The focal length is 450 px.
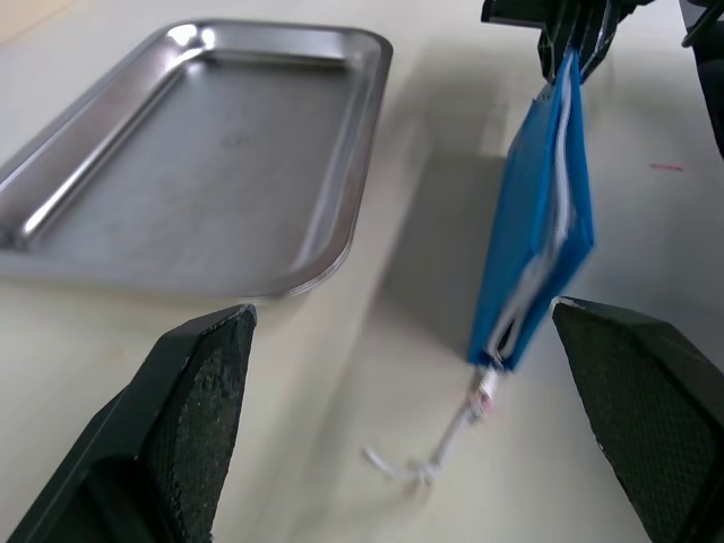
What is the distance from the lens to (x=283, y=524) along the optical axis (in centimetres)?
16.2

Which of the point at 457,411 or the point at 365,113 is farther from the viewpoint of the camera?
the point at 365,113

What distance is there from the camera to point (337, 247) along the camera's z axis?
0.742 feet

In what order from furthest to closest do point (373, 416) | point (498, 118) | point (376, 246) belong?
point (498, 118) > point (376, 246) > point (373, 416)

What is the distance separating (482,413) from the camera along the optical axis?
18.8 cm

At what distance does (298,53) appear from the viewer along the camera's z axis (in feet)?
1.261

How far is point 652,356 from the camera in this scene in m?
0.069

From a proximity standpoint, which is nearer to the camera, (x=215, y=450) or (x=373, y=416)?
(x=215, y=450)

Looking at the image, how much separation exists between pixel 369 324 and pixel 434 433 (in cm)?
6.0

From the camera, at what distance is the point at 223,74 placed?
1.305 feet

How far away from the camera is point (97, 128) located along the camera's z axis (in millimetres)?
315

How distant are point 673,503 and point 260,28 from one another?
0.413 m

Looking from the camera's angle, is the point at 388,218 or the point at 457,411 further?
the point at 388,218

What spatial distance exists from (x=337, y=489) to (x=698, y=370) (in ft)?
0.454

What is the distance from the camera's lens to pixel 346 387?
198 mm

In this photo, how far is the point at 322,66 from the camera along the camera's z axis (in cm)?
39.7

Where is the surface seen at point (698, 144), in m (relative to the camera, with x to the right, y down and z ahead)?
(0.231, -0.087, 0.306)

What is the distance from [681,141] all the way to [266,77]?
12.90 inches

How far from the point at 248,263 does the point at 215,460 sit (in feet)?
0.600

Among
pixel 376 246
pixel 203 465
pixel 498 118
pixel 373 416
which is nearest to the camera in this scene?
pixel 203 465

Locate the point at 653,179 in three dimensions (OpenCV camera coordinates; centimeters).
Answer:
(18.5, -5.8, 28.3)

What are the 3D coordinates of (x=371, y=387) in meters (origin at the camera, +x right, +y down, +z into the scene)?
(0.003, 0.052, 0.198)

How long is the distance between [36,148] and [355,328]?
237 mm
